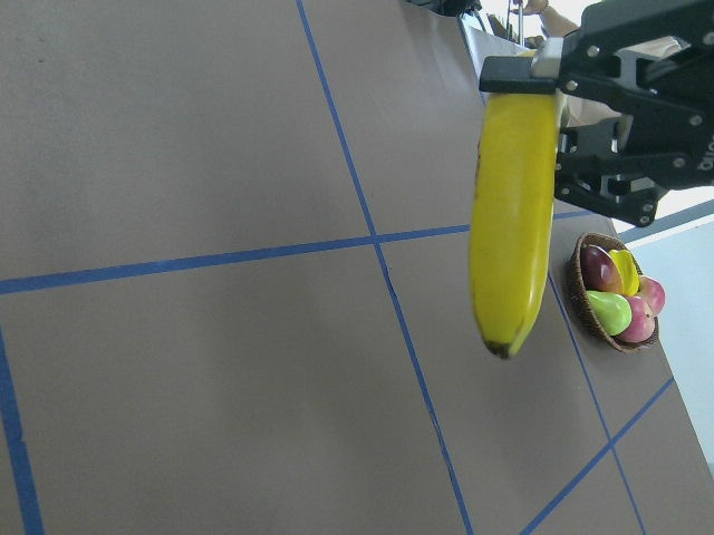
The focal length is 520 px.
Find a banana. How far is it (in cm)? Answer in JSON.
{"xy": [511, 217], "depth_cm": 26.1}
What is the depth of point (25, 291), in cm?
36.3
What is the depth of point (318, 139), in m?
0.61
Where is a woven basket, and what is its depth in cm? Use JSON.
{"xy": [578, 298], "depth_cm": 88.2}
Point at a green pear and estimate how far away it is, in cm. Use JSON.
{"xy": [614, 311], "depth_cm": 87.5}
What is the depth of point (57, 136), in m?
0.41
